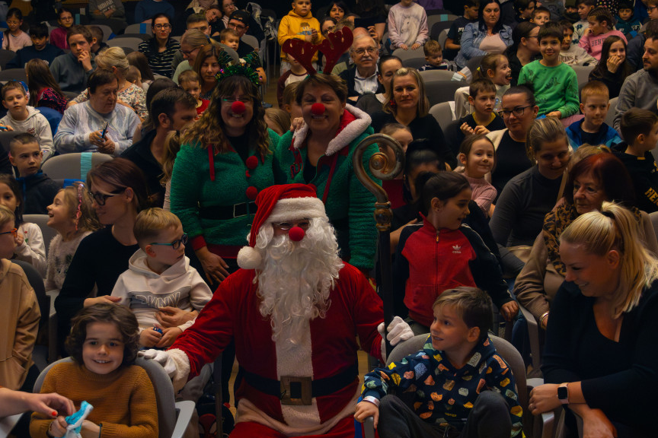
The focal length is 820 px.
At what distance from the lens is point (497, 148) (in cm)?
434

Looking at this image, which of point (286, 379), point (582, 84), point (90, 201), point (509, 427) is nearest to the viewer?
point (509, 427)

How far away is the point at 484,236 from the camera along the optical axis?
3223mm

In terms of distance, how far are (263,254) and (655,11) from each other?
6.78 metres

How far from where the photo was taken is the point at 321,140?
3.36 meters

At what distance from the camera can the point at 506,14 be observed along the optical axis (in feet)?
30.2

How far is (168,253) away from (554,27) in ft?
12.3

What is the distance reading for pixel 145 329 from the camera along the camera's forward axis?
2.82 meters

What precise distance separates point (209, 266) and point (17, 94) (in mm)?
2648

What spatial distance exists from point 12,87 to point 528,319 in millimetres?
3712

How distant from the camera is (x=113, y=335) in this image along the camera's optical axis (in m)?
2.43

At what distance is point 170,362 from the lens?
2.57m

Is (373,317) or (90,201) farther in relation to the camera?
(90,201)

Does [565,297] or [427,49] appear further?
[427,49]

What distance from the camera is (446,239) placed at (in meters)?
3.09

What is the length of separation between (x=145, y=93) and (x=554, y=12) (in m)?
5.49

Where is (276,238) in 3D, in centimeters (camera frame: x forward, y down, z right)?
(275, 7, -18)

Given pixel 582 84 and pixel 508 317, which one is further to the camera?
pixel 582 84

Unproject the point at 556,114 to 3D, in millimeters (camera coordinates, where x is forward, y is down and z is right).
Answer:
(5246, -661, 1434)

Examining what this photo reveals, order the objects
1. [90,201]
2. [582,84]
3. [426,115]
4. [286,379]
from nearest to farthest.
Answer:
[286,379]
[90,201]
[426,115]
[582,84]

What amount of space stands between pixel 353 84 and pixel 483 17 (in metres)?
2.44

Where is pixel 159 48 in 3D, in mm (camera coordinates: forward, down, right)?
(7391, -1554, -1541)

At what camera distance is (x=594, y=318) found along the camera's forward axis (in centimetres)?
248
